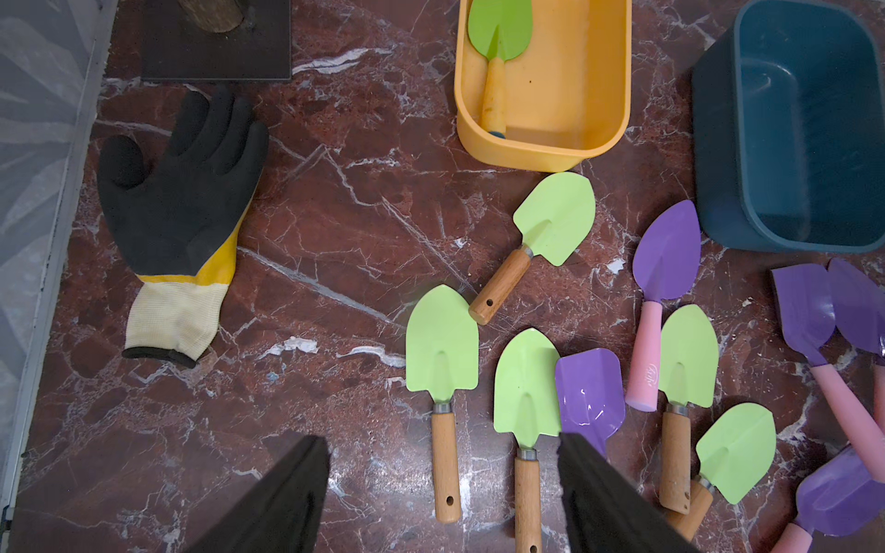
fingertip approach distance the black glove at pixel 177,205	8.0 inches
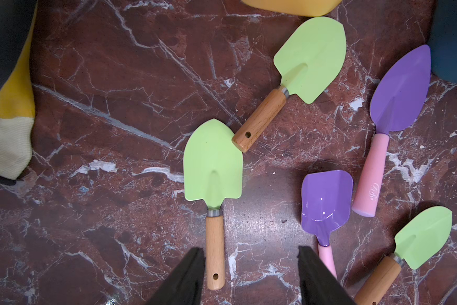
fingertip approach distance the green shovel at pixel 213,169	5.3 inches
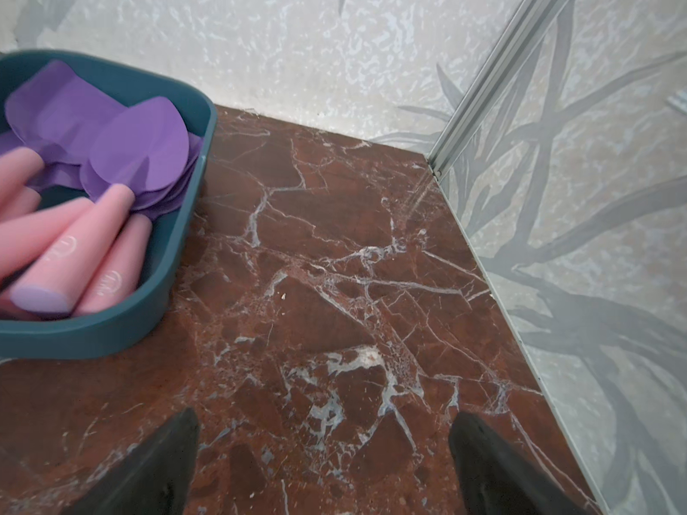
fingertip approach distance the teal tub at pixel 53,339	1.9 inches
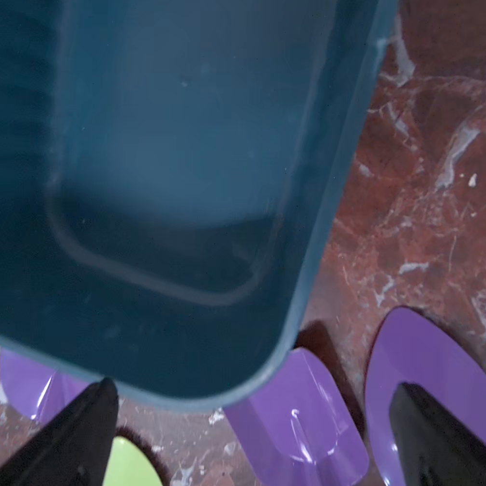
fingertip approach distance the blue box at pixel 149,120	4.5 inches
